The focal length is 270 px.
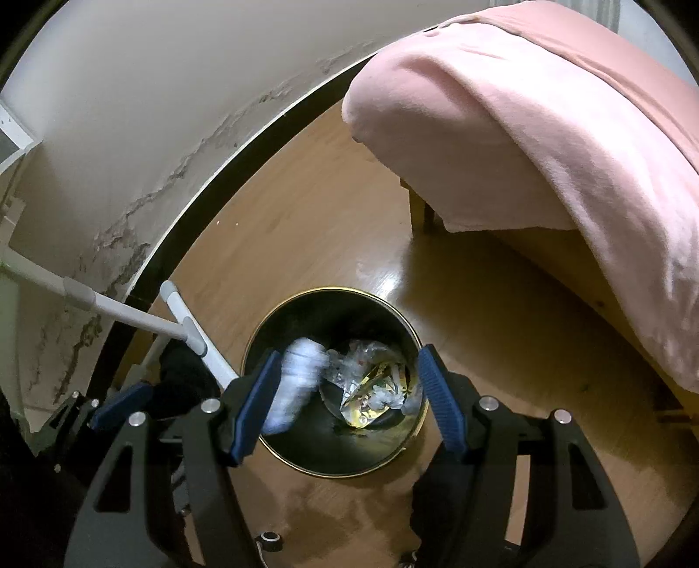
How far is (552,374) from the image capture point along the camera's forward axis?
0.469 meters

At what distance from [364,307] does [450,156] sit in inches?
9.05

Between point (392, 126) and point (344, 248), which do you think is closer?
point (392, 126)

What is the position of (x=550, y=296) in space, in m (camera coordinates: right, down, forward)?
(0.479, 0.022, 0.529)

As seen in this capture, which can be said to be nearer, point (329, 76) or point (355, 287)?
point (355, 287)

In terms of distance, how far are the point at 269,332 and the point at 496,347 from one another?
0.463 m

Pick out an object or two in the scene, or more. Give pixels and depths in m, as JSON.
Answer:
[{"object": "dark baseboard", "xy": [197, 201], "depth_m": 0.734}, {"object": "yellow wrapper", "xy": [376, 393], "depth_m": 0.495}, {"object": "pink blanket", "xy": [546, 122], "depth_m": 0.153}]

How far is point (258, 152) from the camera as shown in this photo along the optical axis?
814 mm

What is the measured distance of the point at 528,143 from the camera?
0.561 feet

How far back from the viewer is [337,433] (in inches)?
17.70

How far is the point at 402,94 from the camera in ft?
0.701

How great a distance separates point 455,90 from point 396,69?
6.8 cm

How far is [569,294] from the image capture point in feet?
1.697

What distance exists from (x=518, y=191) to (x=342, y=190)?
1.911 feet

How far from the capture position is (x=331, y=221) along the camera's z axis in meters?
0.710

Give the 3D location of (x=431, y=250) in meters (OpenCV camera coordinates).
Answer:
(0.191, -0.089, 0.629)

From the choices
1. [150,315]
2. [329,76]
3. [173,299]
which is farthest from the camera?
[329,76]

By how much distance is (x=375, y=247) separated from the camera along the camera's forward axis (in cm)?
65.9
